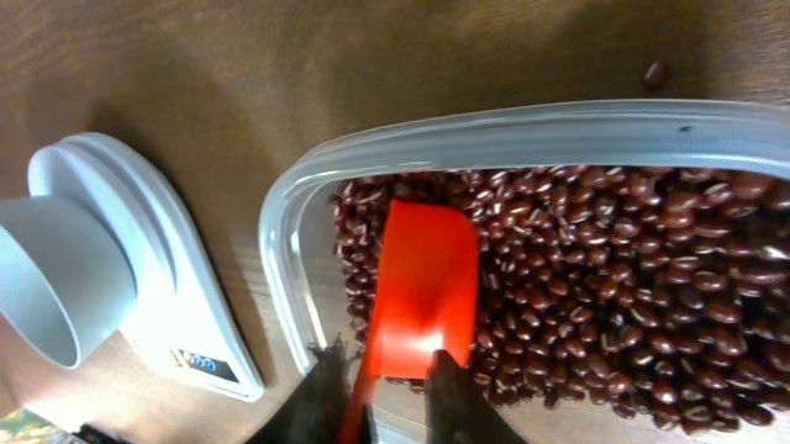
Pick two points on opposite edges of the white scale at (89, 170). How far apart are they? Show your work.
True size ~ 22.7 cm
Edge pixels: (66, 138), (238, 397)
Size in pixels = sqrt((238 - 66)**2 + (397 - 138)**2) = 311 px
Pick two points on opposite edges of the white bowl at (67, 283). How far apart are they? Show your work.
True size ~ 11.6 cm
Edge pixels: (67, 200), (67, 368)
Size in pixels = 368 - 200 = 168 px
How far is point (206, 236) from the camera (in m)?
0.280
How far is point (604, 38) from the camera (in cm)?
13.1
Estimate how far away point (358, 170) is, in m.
0.110
